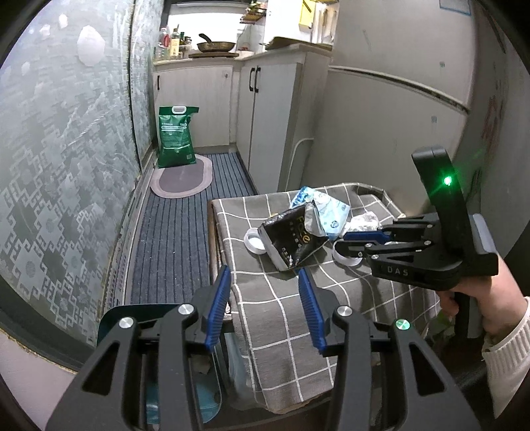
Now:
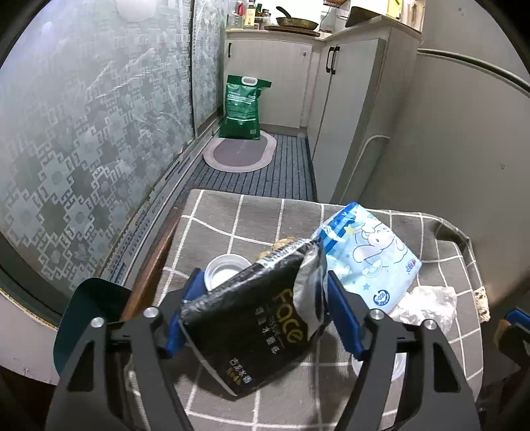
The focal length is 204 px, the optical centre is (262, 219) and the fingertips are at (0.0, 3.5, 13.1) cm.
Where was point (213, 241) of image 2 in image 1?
[240, 222]
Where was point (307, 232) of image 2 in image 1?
[284, 207]
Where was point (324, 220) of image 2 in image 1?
[291, 199]
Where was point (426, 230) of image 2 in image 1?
[349, 191]
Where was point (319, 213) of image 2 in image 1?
[287, 196]
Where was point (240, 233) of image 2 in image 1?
[251, 216]
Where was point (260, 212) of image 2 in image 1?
[257, 203]
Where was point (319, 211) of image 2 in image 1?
[287, 195]
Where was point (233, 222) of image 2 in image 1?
[244, 212]
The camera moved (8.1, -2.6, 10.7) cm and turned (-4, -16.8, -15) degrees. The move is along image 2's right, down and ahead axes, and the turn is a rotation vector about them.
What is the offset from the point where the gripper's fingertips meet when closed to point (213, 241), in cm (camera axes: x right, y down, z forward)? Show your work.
Same point in image 1: (240, 222)
Lens distortion: small
With the camera's turn undone = (240, 222) rotated by (4, 16.8, 15) degrees = (302, 210)
Parallax in x = 302 - 213 = 89 px
Pixels from centre = 302 - 262 = 40 px
Depth = (focal length × move right - pixels from centre × move ahead) / parallax = (204 × 8.1 - 40 × 10.7) / 89 = (1652.4 - 428) / 89 = 1224.4 / 89 = 13.8 cm
Right of the camera = (x - centre x) × depth / focal length = (213 - 262) × 13.8 / 204 = -3.3 cm
Down from the camera = (y - centre y) × depth / focal length = (241 - 219) × 13.8 / 204 = 1.5 cm
Offset = (right, down, depth) - fingertips = (-3.3, 1.5, 13.8) - (0.0, 3.5, 13.1) = (-3.3, -2.0, 0.7) cm
Would closing now pinch that exact spot? maybe
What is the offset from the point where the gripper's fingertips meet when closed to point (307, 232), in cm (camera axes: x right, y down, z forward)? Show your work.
Same point in image 1: (284, 207)
Lens distortion: small
With the camera's turn undone = (284, 207) rotated by (4, 16.8, 15) degrees = (353, 206)
Parallax in x = 353 - 307 = 46 px
Pixels from centre = 353 - 262 = 91 px
Depth = (focal length × move right - pixels from centre × move ahead) / parallax = (204 × 8.1 - 91 × 10.7) / 46 = (1652.4 - 973.7) / 46 = 678.7 / 46 = 14.8 cm
Right of the camera = (x - centre x) × depth / focal length = (307 - 262) × 14.8 / 204 = 3.3 cm
Down from the camera = (y - centre y) × depth / focal length = (232 - 219) × 14.8 / 204 = 0.9 cm
Offset = (right, down, depth) - fingertips = (3.3, 0.9, 14.8) - (0.0, 3.5, 13.1) = (3.3, -2.6, 1.7) cm
Would closing now pinch that exact spot? no
